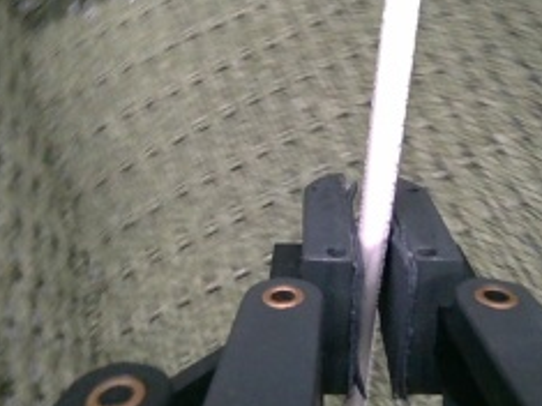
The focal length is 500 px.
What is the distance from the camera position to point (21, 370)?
0.154 meters

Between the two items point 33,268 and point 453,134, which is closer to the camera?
point 33,268

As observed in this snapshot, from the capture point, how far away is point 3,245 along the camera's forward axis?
172 mm

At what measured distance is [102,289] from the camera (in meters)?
0.216

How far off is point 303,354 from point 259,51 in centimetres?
20.5

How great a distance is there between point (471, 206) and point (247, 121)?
0.345 feet

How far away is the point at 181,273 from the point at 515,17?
19.0 centimetres

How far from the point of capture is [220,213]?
0.712 feet

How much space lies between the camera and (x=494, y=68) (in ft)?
0.705

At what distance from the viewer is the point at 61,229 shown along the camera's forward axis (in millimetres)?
218

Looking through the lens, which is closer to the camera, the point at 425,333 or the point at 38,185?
the point at 425,333

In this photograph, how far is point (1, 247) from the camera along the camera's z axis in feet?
0.556

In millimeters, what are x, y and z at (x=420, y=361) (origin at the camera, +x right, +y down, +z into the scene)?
(24, 25, 79)

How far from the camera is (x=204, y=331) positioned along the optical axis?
0.656ft

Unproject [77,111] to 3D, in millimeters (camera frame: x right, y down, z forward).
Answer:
(-95, -45, 254)

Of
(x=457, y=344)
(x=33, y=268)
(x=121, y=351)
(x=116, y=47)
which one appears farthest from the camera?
(x=116, y=47)

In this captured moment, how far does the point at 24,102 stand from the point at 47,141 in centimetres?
2.0
